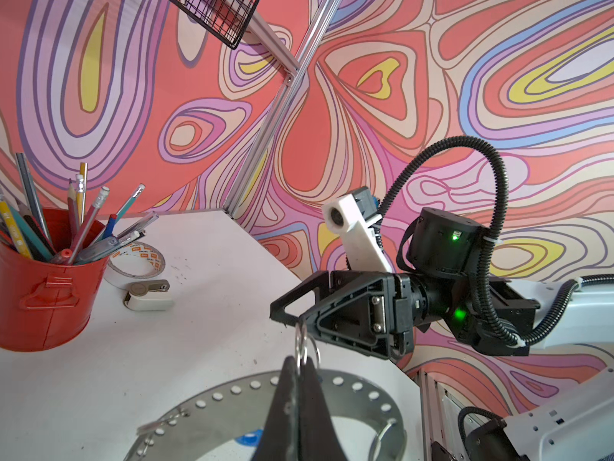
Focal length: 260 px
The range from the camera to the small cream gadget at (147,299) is 37.3 cm.
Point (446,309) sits 29.8 cm from the camera.
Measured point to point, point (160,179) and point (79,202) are 32.4 cm apart.
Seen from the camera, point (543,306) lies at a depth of 29.3 cm.
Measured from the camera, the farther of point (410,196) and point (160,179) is point (410,196).
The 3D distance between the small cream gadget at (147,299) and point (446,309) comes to 39.9 cm.
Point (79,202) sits 28.7 cm from the camera.
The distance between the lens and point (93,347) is 30.5 cm.
